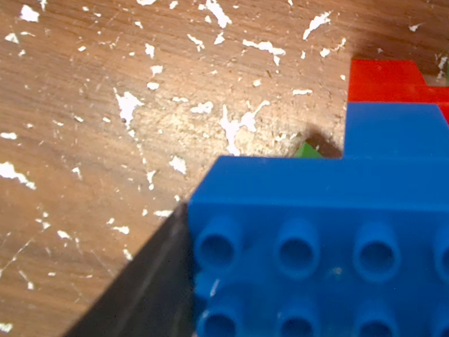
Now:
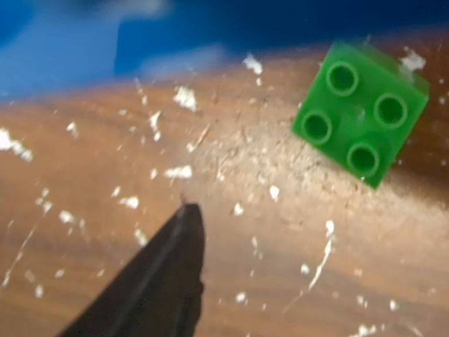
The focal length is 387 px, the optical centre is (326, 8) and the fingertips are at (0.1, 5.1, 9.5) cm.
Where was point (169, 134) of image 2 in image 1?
[162, 187]
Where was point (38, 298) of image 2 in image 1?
[29, 291]
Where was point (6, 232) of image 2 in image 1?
[3, 240]
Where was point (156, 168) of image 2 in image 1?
[147, 208]
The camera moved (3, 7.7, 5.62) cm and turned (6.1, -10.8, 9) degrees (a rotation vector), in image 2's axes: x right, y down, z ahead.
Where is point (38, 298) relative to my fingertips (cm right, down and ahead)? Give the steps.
Match in image 1: (29, 291)
Lens distortion: small
Corrected for the turn = (29, 291) rotated by (-6.1, 10.8, -9) degrees = (159, 361)
Shift in x = 159 - 38 = 121 px
Pixels from centre = 159 - 326 = -167 px
Depth = (focal length * move right - pixels from centre * move ahead) / shift = (387 * 3 - (-167) * 5.62) / 121 = (1161 - (-938.54)) / 121 = 2099.54 / 121 = 17.4 cm
Right of the camera: about -13.1 cm
Down from the camera: about 12.2 cm
From the fingertips = (right, down, depth) - fingertips = (-13.1, 12.2, 17.4) - (0.1, 5.1, 9.5) = (-13.2, 7.1, 7.9) cm
Between the fingers? no
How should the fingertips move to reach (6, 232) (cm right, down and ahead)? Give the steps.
Match in image 1: (3, 240)
Lens distortion: small
Corrected for the turn = (3, 240) rotated by (-6.1, 10.8, -9) degrees = (132, 308)
Shift in x = 132 - 6 = 126 px
Pixels from centre = 132 - 326 = -194 px
Depth = (focal length * move right - pixels from centre * move ahead) / shift = (387 * 3 - (-194) * 5.62) / 126 = (1161 - (-1090.28)) / 126 = 2251.28 / 126 = 17.9 cm
Right of the camera: about -14.9 cm
Down from the camera: about 9.7 cm
From the fingertips = (right, down, depth) - fingertips = (-14.9, 9.7, 17.9) - (0.1, 5.1, 9.5) = (-15.0, 4.6, 8.4) cm
Between the fingers? no
